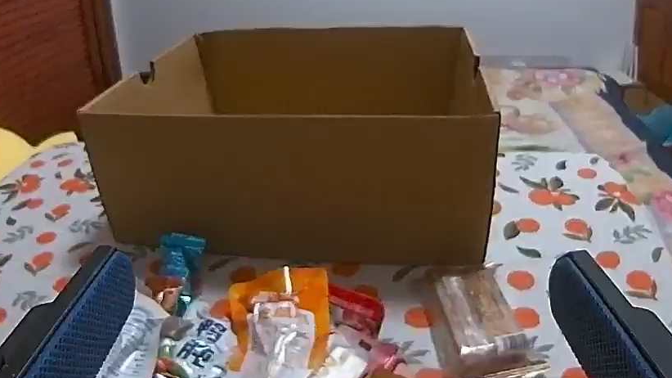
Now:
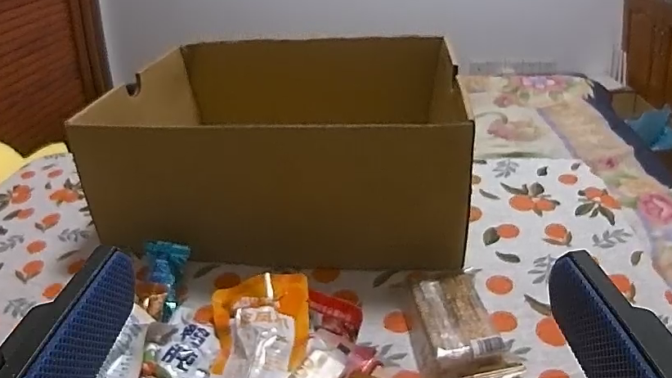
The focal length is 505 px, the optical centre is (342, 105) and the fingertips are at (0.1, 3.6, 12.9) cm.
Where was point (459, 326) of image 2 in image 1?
[483, 322]
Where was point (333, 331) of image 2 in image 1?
[355, 327]
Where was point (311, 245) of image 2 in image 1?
[329, 238]
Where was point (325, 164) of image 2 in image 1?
[348, 155]
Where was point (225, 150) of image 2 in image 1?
[242, 139]
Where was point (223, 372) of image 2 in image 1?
[241, 369]
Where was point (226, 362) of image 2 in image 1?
[244, 359]
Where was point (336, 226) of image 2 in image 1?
[357, 219]
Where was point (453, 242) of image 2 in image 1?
[476, 236]
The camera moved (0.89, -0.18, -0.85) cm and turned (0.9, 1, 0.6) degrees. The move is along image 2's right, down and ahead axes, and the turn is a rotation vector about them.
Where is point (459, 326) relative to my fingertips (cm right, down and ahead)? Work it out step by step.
Match in image 1: (483, 322)
Lens distortion: too large to triangulate
Estimated depth ≈ 27.8 cm
Right of the camera ≈ 7.1 cm
Down from the camera ≈ 13.4 cm
From the fingertips = (right, down, depth) - fingertips = (7.1, 13.4, 27.8) - (0.1, 3.6, 12.9) = (7.0, 9.8, 14.9) cm
If I closed now, would that point be between the fingertips? no
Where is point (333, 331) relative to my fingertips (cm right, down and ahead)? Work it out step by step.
Match in image 1: (355, 327)
Lens distortion: significant, but it mostly cancels in the depth
Without the rotation = (355, 327) rotated by (-0.9, -1, -0.6) degrees = (349, 336)
Shift in x = 349 - 333 = 16 px
Pixels from centre = 349 - 342 = 7 px
Depth = (focal length · move right - pixels from centre · move ahead) / shift = (505 · 0.89 - 7 · (-0.85)) / 16 = (449.45 - (-5.95)) / 16 = 455.4 / 16 = 28.5 cm
Right of the camera ≈ -0.5 cm
Down from the camera ≈ 13.7 cm
From the fingertips = (right, down, depth) - fingertips = (-0.5, 13.7, 28.5) - (0.1, 3.6, 12.9) = (-0.6, 10.1, 15.6) cm
If I closed now, would that point be between the fingertips? no
